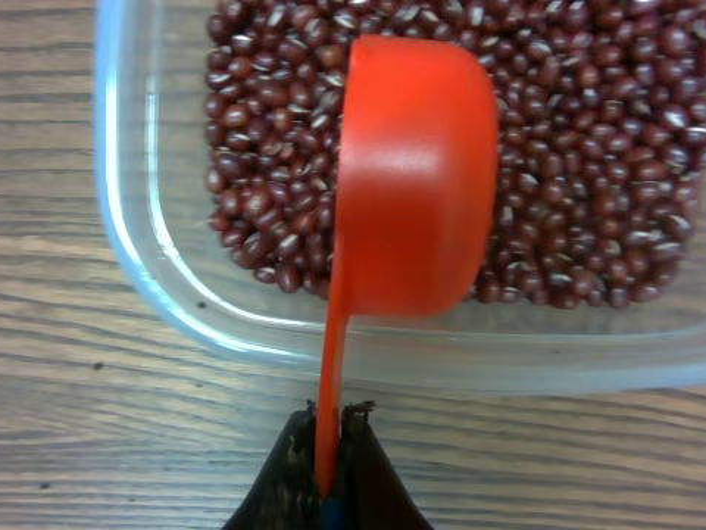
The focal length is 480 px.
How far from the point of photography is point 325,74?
130mm

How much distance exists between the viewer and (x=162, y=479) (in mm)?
177

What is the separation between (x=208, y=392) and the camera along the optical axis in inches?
6.88

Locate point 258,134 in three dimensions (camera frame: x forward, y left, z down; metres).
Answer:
(0.130, 0.026, -0.036)

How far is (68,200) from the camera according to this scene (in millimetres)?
170

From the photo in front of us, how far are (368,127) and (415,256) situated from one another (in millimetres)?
26

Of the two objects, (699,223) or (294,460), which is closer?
(294,460)

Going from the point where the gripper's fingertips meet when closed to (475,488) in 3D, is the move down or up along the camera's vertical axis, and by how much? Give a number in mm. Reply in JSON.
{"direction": "down", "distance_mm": 48}

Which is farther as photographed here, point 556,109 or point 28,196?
point 28,196

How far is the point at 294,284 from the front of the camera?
134 mm

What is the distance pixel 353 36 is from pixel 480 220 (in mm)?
69

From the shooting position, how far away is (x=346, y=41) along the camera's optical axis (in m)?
0.130

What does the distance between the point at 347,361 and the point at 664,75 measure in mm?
127

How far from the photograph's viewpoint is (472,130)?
0.094 metres

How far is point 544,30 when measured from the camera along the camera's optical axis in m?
0.135

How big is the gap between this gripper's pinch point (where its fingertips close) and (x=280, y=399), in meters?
0.085

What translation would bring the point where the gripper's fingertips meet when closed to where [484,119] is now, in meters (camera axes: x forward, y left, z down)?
(0.002, -0.029, -0.064)

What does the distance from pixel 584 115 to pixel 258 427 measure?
0.148 m

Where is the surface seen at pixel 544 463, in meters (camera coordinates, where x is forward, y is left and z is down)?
(0.176, -0.070, 0.072)

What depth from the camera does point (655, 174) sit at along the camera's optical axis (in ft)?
0.422

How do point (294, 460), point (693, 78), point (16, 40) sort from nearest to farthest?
1. point (294, 460)
2. point (693, 78)
3. point (16, 40)

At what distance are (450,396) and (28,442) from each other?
15.9 cm

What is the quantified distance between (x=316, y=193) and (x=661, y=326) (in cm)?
13.4

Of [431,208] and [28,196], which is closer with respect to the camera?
[431,208]

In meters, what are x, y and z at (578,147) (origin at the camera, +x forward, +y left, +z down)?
(0.135, -0.063, -0.033)

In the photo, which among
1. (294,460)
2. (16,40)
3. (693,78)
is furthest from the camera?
(16,40)

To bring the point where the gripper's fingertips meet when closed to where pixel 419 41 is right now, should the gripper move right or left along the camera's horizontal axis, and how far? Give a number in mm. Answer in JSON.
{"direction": "right", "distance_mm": 17}
